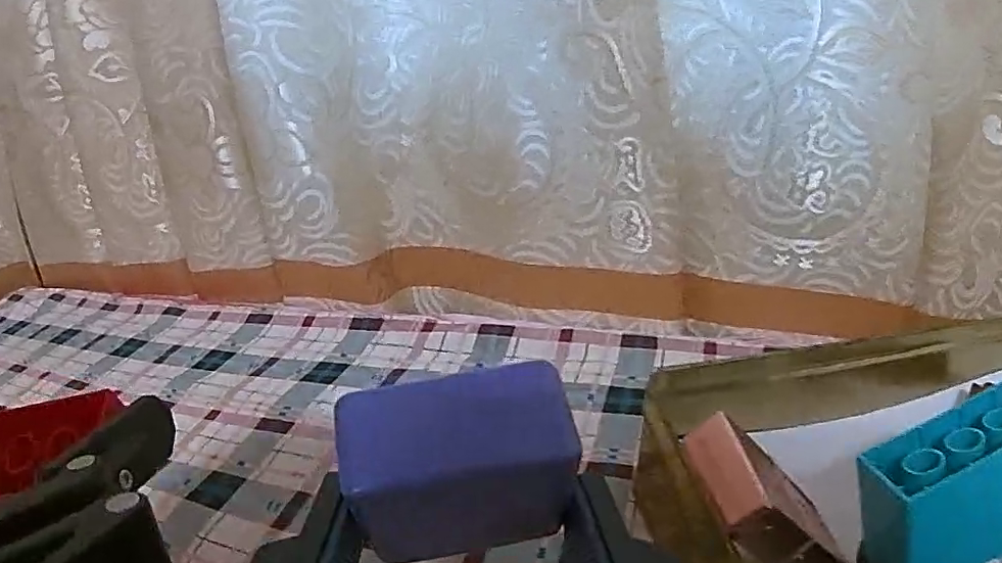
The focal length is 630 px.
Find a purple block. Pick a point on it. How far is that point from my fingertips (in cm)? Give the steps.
Where the fingertips would meet: at (465, 501), depth: about 12.9 cm
Purple block: at (455, 465), depth: about 9.7 cm
Forward = object depth - fingertip depth = 9.7 - 12.9 = -3.2 cm
Right of the fingertips: about -0.2 cm
Down from the fingertips: about -1.5 cm
Distance = sqrt(forward^2 + right^2 + down^2) = sqrt((-3.2)^2 + (-0.2)^2 + (-1.5)^2) = 3.5 cm
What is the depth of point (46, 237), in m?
0.51
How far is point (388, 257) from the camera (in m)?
0.43
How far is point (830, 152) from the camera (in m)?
0.29
